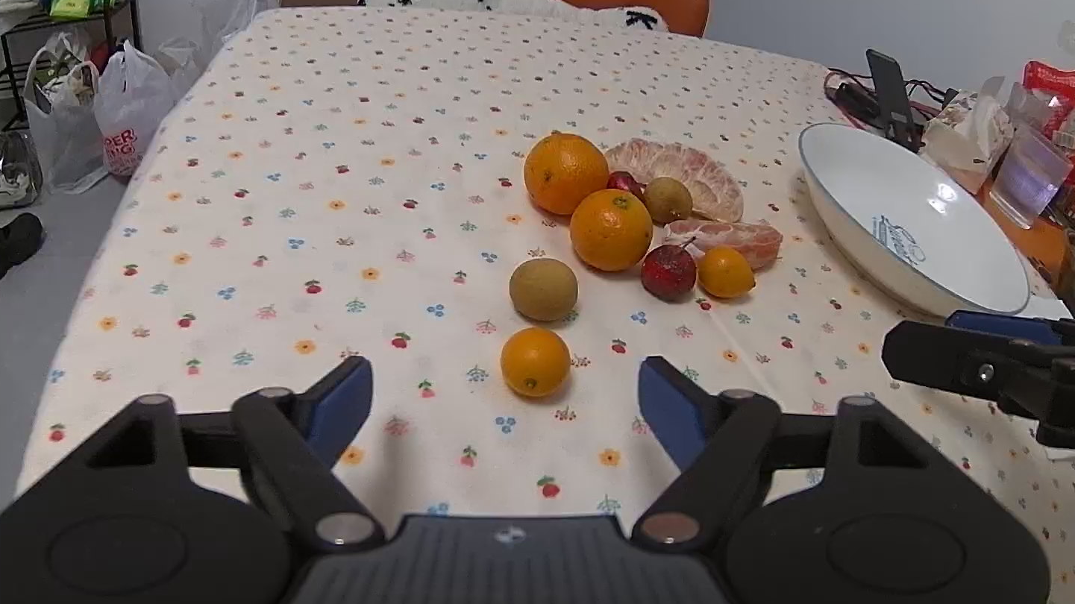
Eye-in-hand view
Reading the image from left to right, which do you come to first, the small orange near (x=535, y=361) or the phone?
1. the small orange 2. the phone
1
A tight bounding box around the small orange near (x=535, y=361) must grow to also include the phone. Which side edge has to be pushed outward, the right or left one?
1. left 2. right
2
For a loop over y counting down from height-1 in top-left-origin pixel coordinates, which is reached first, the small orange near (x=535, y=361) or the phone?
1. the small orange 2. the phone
1
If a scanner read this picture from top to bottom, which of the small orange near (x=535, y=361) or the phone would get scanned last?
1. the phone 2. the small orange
2
